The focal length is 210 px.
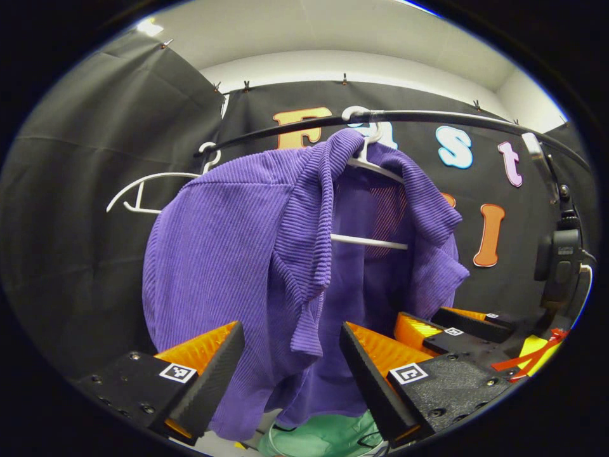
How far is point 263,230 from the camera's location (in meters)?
0.175

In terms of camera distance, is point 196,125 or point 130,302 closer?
point 130,302

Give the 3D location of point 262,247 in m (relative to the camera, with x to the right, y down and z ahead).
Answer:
(-0.037, 0.019, 0.175)

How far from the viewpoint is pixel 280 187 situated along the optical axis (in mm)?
180

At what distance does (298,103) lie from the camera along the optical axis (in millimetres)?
813

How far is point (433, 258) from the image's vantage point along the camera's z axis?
173 millimetres

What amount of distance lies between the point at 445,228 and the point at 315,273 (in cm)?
14.1

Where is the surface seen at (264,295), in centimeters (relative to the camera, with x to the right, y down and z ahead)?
(-3.7, 7.1, 17.8)

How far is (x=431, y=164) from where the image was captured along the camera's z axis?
695 millimetres

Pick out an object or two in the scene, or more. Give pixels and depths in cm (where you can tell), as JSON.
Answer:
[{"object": "white hanger", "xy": [369, 165]}, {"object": "purple garment", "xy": [245, 253], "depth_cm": 17.3}]

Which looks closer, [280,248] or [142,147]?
[280,248]

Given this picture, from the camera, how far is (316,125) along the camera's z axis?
0.839 feet

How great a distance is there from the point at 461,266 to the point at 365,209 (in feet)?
0.451

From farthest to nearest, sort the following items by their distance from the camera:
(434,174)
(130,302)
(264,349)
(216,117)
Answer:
(216,117)
(434,174)
(130,302)
(264,349)

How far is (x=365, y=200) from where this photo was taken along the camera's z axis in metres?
0.240

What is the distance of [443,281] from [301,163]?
7.42 inches

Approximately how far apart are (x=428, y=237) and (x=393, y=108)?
0.871 metres

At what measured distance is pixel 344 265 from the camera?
23.8 cm
